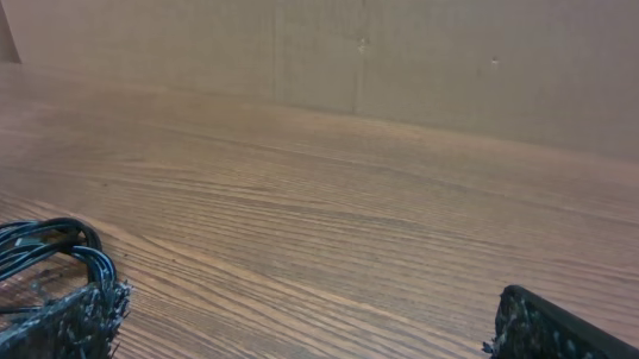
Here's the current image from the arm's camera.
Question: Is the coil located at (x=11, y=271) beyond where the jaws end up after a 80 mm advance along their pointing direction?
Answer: Yes.

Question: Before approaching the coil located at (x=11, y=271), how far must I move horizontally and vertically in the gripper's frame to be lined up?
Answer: The gripper should go 231 mm to the left and 127 mm down.

